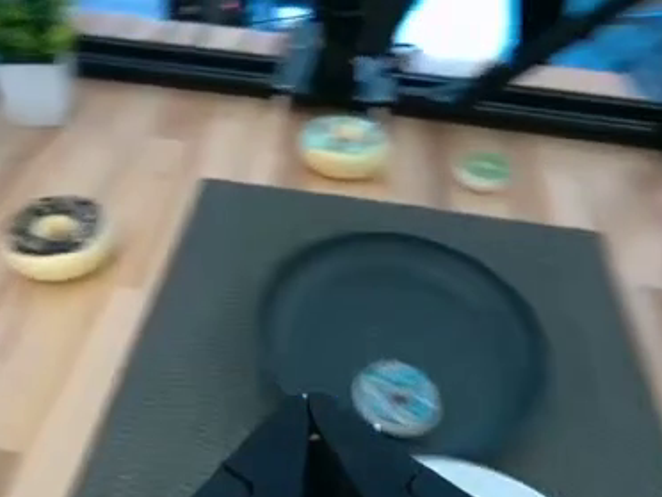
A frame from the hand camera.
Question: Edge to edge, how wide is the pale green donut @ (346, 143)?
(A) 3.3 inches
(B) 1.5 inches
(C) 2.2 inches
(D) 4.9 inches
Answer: (A) 3.3 inches

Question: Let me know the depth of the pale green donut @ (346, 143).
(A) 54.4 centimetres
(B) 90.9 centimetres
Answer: (A) 54.4 centimetres

